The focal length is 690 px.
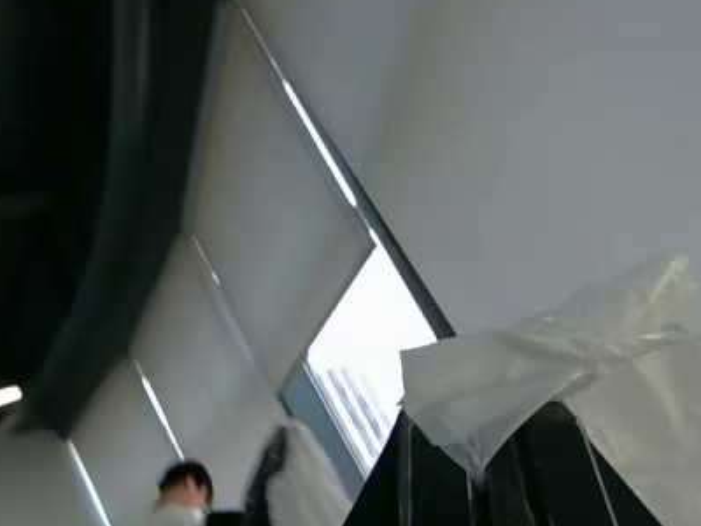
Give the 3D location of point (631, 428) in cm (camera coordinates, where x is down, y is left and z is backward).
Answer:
(2.7, -4.5, -10.6)

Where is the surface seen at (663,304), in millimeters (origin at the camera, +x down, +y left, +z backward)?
(6, -47, -101)

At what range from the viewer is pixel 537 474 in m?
0.070

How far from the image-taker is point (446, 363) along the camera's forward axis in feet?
0.303

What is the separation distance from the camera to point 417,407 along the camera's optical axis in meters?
0.083

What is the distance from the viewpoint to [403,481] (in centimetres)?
7.1

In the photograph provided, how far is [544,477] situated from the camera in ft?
0.227

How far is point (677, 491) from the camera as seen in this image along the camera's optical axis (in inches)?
4.21

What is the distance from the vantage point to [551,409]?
83 millimetres

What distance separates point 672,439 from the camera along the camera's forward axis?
10.8 centimetres

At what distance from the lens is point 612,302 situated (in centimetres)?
10.1
